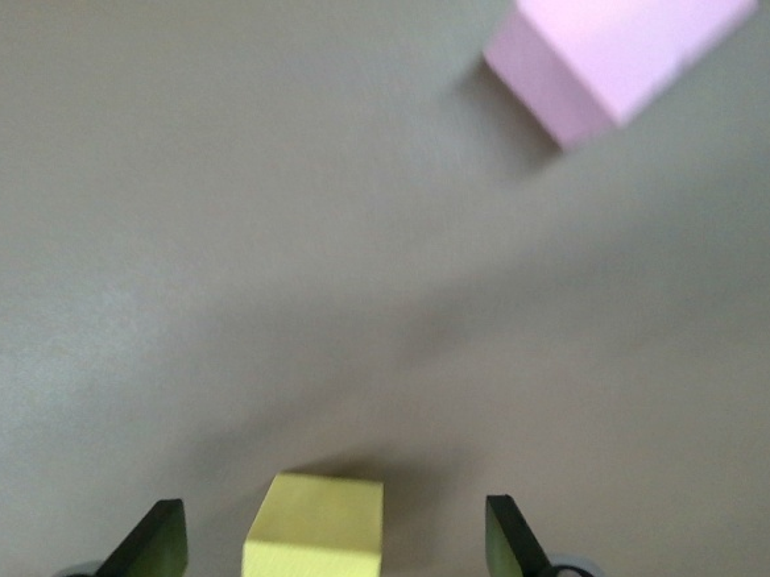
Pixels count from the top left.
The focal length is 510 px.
<question>If the yellow block at [313, 546] and the light pink block at [586, 62] swapped places, which one would move leftward in the picture, the yellow block at [313, 546] or the light pink block at [586, 62]?</question>
<answer>the light pink block</answer>
<question>To centre the light pink block at [586, 62] in the frame, would a right or left pan of the camera help?</question>
<answer>right</answer>
<question>If y coordinates were measured upward from the bottom edge of the photo, which of the yellow block at [313, 546] or the light pink block at [586, 62] would have the smaller y?</question>
<answer>the yellow block</answer>
